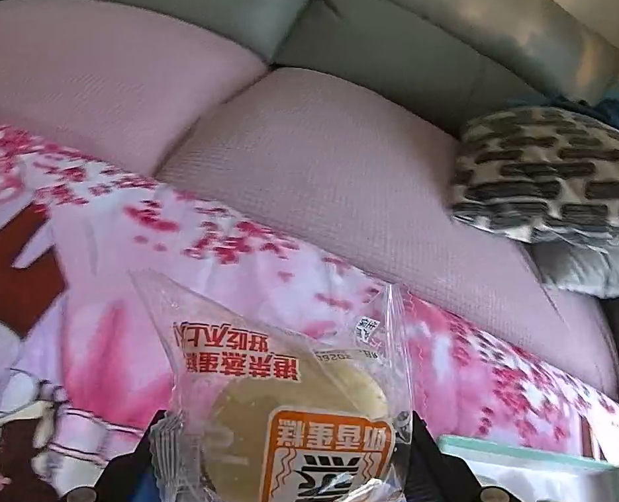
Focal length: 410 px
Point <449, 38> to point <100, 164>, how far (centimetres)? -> 78.1 cm
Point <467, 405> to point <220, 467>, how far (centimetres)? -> 29.0 cm
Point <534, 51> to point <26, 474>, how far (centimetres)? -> 110.0 cm
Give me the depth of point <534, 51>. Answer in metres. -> 0.772 m
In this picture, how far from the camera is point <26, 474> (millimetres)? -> 151 mm
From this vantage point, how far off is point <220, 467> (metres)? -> 0.078 m
